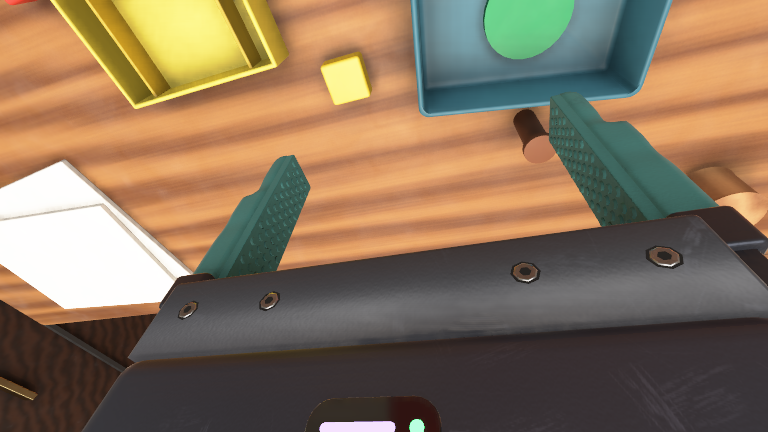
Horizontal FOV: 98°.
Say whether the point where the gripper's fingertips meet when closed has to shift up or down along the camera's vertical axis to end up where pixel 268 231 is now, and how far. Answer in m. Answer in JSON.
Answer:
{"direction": "down", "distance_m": 0.037}

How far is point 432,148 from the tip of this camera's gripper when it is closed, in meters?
0.203

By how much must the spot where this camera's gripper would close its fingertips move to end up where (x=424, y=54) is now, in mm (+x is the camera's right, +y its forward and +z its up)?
(20, 134, 106)

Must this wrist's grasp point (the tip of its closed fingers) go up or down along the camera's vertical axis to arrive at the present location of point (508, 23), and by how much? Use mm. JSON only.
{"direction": "up", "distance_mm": 118}

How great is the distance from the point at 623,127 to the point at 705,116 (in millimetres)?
302

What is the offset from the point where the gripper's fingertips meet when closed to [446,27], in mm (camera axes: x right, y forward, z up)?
(36, 120, 122)

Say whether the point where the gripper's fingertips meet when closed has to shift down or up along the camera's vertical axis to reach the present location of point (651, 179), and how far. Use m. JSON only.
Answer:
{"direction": "down", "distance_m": 0.022}

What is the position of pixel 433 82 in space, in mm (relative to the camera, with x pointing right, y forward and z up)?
(44, 298, 119)

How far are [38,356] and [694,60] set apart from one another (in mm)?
1506

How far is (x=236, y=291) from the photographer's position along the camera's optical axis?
75 mm

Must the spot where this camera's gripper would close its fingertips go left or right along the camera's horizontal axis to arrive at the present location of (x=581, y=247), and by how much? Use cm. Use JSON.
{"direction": "right", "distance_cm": 2.1}

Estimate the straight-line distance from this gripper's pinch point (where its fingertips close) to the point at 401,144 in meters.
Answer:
0.201

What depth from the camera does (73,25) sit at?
26.3 cm

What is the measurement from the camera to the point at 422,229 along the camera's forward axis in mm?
420

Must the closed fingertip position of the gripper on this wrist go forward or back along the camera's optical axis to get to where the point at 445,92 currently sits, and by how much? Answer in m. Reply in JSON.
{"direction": "forward", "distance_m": 0.142}

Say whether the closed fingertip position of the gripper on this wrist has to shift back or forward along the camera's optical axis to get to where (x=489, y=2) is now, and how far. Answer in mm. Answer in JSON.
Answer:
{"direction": "forward", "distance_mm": 100}

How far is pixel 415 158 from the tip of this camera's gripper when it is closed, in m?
0.209

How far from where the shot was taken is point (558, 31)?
25.7cm

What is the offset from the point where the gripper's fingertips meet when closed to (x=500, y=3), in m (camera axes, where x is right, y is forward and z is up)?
(0.073, 0.099, 0.128)

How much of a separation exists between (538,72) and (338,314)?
29.9 cm
